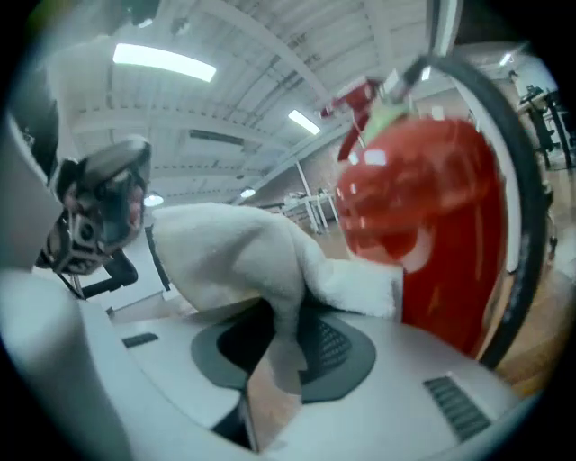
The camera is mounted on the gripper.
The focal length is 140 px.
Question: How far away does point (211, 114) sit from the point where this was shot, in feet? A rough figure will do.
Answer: 7 ft

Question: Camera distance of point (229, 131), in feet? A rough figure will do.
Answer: 8 ft

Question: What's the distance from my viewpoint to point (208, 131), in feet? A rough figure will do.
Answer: 8 ft

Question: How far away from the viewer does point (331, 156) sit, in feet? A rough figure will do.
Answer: 13 ft

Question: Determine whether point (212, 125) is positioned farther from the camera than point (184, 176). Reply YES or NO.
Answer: NO

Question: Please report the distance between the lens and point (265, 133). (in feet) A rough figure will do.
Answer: 11 ft

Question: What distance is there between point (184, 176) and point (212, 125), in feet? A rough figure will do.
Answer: 6 ft

